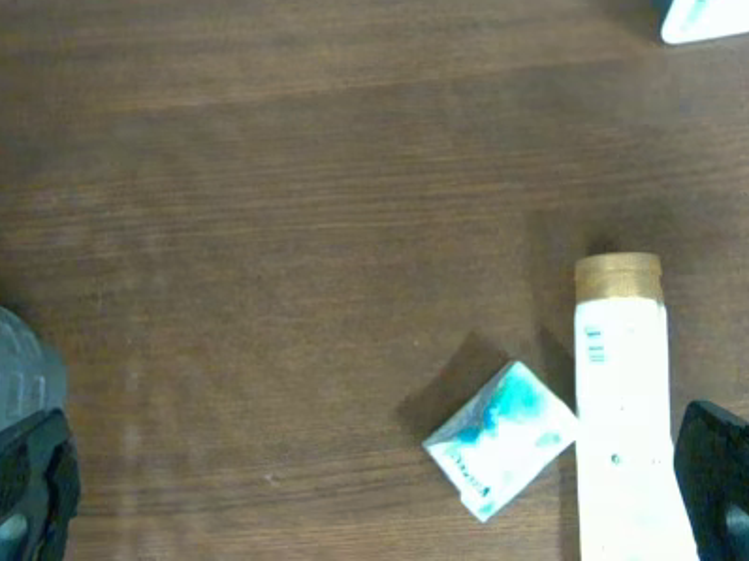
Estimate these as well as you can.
Prompt: If the frame stays fixed, which way must the picture move to put the tan cap seen at x=614, y=275 in the centre, right or left? Answer in JSON.
Response: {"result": "left"}

Prompt: If this picture were projected onto a screen, which side would the tan cap seen at x=614, y=275 be on for the audience in front: right or left? Answer in JSON.
Response: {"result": "right"}

